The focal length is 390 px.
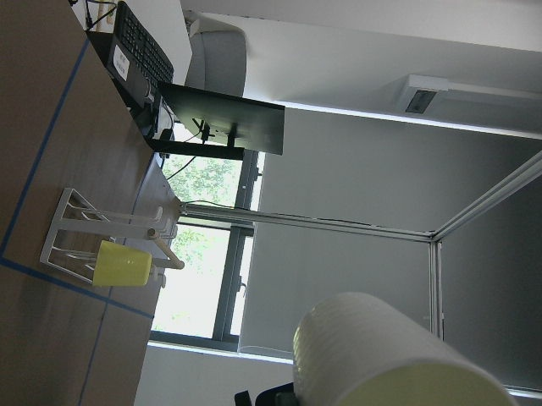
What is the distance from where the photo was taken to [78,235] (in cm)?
74.0

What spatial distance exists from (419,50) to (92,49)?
6.755 feet

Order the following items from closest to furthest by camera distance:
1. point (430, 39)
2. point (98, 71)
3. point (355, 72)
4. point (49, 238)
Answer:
1. point (49, 238)
2. point (98, 71)
3. point (430, 39)
4. point (355, 72)

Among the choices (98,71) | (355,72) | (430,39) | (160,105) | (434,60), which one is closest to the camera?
(98,71)

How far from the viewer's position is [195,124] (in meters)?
1.199

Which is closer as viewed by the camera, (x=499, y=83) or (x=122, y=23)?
(x=122, y=23)

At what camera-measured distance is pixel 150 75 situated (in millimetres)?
1201

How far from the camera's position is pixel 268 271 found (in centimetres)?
257.9

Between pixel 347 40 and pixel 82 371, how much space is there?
2116 millimetres

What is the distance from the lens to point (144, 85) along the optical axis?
3.447ft

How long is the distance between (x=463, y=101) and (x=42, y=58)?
106.17 inches

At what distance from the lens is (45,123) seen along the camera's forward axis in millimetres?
598

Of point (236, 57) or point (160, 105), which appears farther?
point (236, 57)

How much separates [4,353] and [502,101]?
2.957 meters

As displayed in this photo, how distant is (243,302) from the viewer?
269.3 cm

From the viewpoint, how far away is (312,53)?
2414 mm

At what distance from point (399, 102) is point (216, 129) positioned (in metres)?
1.844

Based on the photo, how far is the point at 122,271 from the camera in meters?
0.638

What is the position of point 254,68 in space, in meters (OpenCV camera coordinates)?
(-0.113, -0.913, 2.633)

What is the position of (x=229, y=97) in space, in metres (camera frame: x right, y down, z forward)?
(-0.100, -0.260, 0.950)

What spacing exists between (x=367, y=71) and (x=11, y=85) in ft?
7.587

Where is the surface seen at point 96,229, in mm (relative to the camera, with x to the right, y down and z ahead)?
(-286, 40, 643)

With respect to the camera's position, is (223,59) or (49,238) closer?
(49,238)
